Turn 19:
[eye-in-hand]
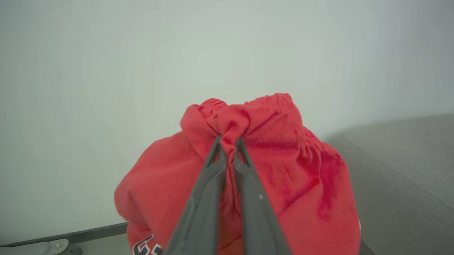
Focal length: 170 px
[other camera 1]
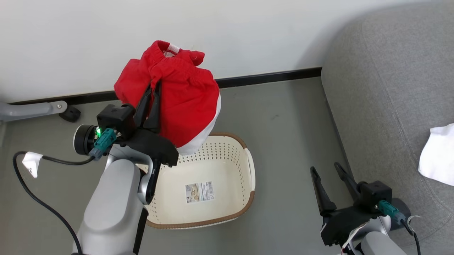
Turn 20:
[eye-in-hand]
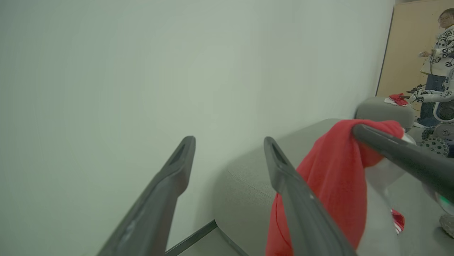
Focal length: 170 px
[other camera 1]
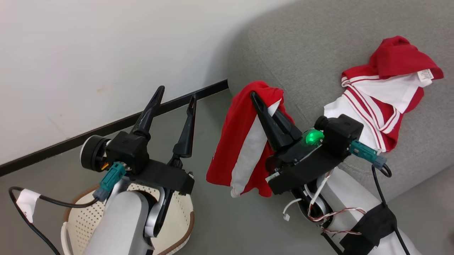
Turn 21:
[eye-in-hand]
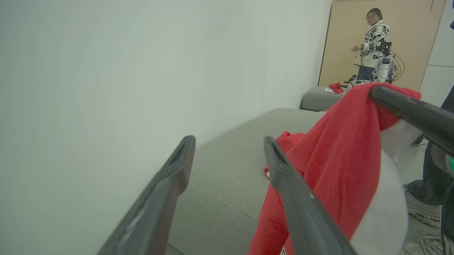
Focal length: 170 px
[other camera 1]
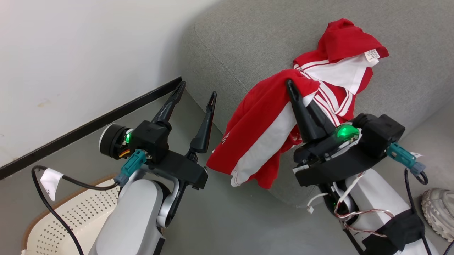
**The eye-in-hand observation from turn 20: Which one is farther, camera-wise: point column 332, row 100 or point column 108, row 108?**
Between point column 108, row 108 and point column 332, row 100, the one that lies farther from the camera is point column 332, row 100.

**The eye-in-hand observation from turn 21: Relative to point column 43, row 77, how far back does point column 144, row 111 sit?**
Along the optical axis, point column 144, row 111 is offset behind point column 43, row 77 by 18.6 centimetres.

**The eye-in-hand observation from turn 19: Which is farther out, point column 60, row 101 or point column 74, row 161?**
Comparing how far point column 60, row 101 and point column 74, row 161 are from the camera, the farther is point column 74, row 161.

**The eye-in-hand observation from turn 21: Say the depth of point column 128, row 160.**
Point column 128, row 160 is at a depth of 48.1 centimetres.

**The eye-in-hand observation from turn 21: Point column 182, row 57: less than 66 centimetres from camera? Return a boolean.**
True

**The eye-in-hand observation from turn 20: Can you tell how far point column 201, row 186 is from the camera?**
From the lens, point column 201, row 186 is about 65.2 centimetres away.

